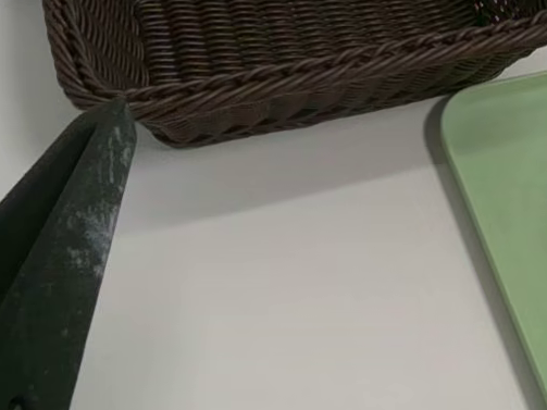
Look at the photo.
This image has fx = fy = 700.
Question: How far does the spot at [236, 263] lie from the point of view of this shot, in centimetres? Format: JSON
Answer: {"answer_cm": 40.8}

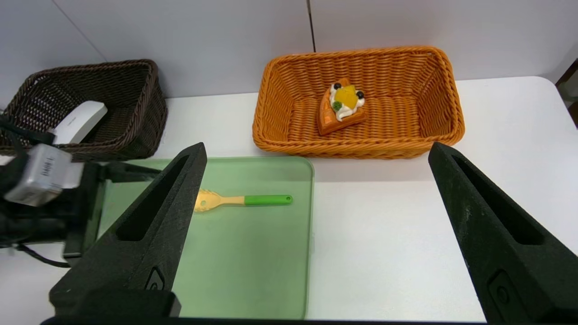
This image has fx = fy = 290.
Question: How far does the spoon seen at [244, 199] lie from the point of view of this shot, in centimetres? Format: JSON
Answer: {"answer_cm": 46.8}

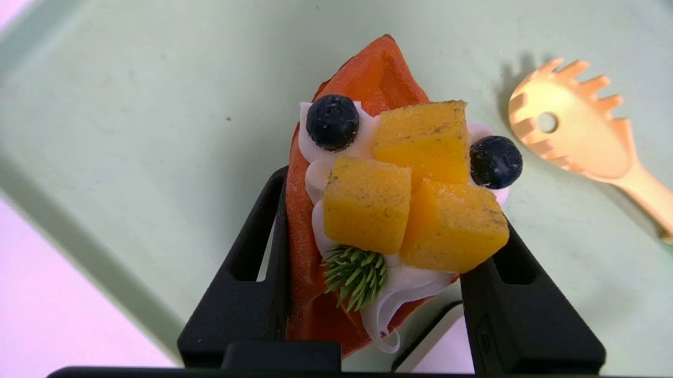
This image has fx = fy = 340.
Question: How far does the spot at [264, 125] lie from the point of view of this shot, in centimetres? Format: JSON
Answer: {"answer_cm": 15.1}

